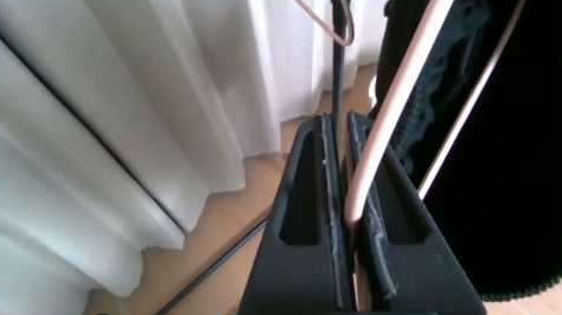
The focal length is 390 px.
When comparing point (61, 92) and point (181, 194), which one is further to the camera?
point (181, 194)

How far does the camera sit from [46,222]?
800 mm

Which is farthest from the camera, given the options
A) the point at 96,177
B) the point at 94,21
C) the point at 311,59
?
the point at 311,59

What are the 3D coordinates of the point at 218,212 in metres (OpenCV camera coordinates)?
(-0.205, 0.185, 1.317)

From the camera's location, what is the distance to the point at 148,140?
911mm

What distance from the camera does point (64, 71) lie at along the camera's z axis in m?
0.646

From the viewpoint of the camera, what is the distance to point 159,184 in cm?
101.1

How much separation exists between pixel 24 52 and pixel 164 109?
340 mm

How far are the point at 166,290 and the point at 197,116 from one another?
569 mm

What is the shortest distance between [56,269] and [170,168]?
1.119 ft

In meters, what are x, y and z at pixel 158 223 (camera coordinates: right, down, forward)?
(-0.334, 0.180, 1.087)

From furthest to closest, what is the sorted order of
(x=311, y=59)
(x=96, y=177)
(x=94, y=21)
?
(x=311, y=59) → (x=96, y=177) → (x=94, y=21)

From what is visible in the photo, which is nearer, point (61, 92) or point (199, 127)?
point (61, 92)

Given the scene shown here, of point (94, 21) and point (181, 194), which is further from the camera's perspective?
point (181, 194)

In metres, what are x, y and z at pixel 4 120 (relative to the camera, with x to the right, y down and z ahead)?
(-0.439, -0.060, 0.639)

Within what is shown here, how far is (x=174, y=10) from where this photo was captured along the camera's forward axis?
736mm

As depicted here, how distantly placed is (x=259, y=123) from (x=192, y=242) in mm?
444

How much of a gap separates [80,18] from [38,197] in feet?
1.174

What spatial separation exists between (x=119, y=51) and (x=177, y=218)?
1.852 feet

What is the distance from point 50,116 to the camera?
680 mm

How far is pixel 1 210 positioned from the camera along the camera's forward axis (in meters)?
0.700

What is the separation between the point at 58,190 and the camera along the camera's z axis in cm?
80.9

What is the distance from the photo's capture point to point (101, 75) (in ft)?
2.335
